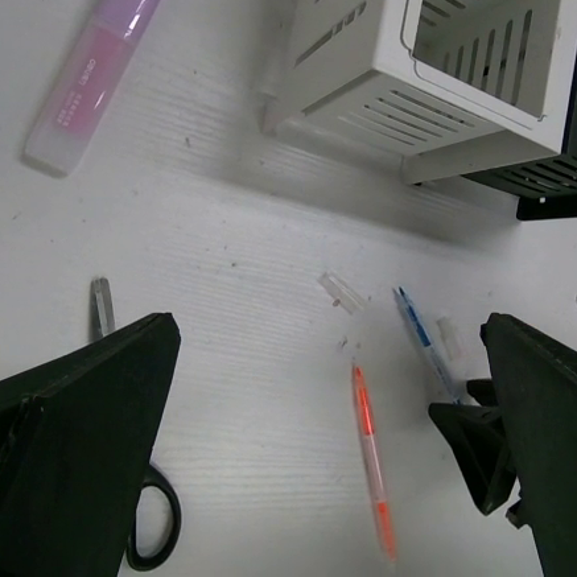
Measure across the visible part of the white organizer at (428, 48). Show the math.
Physical size ≈ 14.6 cm
Edge pixels: (293, 36), (574, 56)
Size in the image = √((574 − 293)² + (56 − 36)²) = 282 px
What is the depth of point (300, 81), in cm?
26.5
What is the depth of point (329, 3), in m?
0.249
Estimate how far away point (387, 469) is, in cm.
35.2
